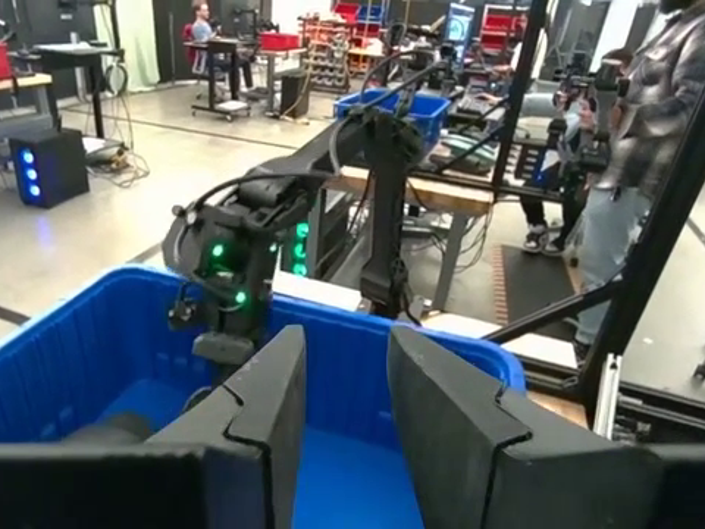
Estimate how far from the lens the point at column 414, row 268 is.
About 2.89 m
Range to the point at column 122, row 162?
About 4.10 m
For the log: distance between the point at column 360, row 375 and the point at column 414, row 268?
About 2.34 m
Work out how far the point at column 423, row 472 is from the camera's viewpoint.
About 0.09 m
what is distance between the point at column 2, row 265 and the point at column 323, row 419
About 2.74 m
